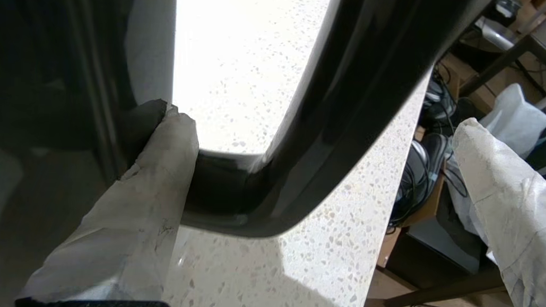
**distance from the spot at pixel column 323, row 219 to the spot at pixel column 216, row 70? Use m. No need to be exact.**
Between the spot at pixel column 323, row 219 and the spot at pixel column 216, row 70, the distance is 0.13 m.

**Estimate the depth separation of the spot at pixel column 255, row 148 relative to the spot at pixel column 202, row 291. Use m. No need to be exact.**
The spot at pixel column 255, row 148 is farther from the camera than the spot at pixel column 202, row 291 by 0.06 m.

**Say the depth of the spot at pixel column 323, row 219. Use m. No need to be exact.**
The range from the camera to the spot at pixel column 323, row 219 is 0.22 m.

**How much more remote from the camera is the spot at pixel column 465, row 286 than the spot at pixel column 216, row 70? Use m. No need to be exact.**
Relative to the spot at pixel column 216, row 70, the spot at pixel column 465, row 286 is further back by 0.55 m.

